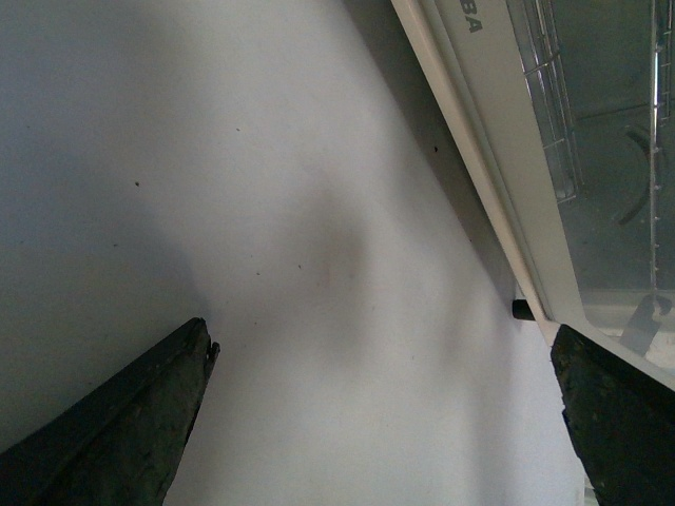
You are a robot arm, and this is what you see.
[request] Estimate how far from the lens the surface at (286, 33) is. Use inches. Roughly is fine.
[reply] That's 5 inches.
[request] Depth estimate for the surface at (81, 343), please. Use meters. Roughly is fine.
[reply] Around 0.08 meters.
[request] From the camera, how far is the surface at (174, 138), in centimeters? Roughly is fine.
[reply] It's about 10 centimeters away.
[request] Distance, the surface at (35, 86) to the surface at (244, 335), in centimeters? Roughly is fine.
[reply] Just about 7 centimeters.
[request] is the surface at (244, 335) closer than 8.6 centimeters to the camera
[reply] No
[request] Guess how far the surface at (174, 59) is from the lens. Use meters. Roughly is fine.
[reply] Estimated at 0.10 meters.
